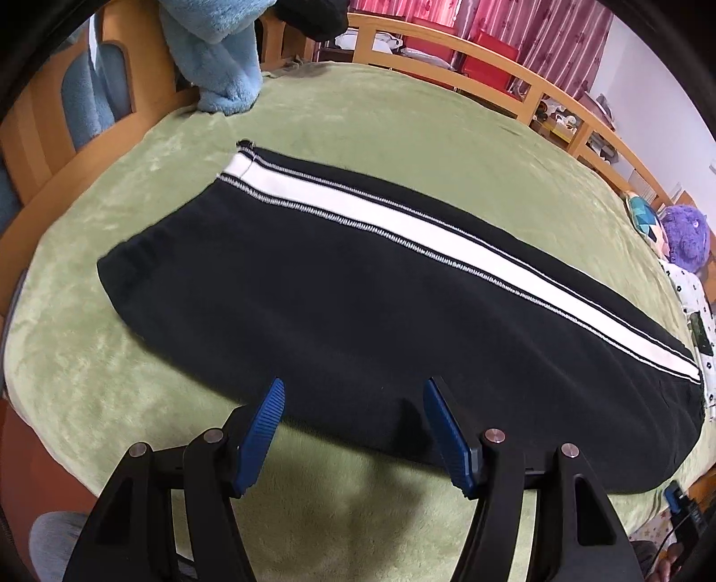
- If you measured from the camera, would the green blanket at pixel (134,358) or the point at (244,421) be closer?
(1) the point at (244,421)
(2) the green blanket at pixel (134,358)
- 1
- Is the black pants at pixel (339,305) in excess of 0.38m from the lens?
(1) No
(2) Yes
- 1
- Camera-to-point at (529,229) range?
(1) 0.077m
(2) 0.316m
(3) 0.198m
(4) 0.124m
- 2
